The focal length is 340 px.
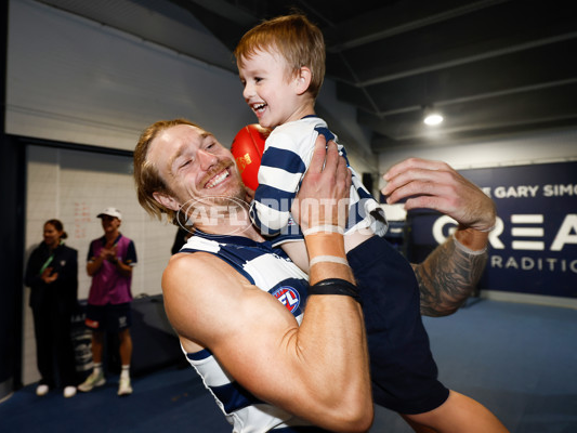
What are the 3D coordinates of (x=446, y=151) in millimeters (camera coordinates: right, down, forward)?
(3887, -1614, 8593)

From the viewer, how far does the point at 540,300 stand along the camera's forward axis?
7493 mm

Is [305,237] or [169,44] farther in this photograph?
[169,44]

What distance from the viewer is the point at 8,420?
3091 mm

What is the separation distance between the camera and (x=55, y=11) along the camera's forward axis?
3.92 metres

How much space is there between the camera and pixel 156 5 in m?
4.31

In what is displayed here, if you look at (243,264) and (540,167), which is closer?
(243,264)

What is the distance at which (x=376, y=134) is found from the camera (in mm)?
9438

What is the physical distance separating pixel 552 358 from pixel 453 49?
439 centimetres

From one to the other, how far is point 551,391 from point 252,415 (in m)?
4.19

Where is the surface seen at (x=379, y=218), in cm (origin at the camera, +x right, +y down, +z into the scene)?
(35, 1, 132)

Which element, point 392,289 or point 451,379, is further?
point 451,379

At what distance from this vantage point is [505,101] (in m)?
6.78

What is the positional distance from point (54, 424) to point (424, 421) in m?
3.32

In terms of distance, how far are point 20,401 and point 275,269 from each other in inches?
156

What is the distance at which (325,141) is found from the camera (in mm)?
1196

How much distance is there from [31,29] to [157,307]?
140 inches

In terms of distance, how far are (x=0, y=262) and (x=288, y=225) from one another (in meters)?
3.81

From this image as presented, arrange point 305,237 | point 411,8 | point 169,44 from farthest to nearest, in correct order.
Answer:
point 169,44
point 411,8
point 305,237

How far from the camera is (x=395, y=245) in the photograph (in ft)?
26.0

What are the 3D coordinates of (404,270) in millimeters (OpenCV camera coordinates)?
(405, 188, 1219)

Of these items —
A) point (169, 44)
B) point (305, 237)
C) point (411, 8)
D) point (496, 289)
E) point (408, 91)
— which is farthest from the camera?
point (496, 289)

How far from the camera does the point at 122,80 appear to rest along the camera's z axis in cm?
455
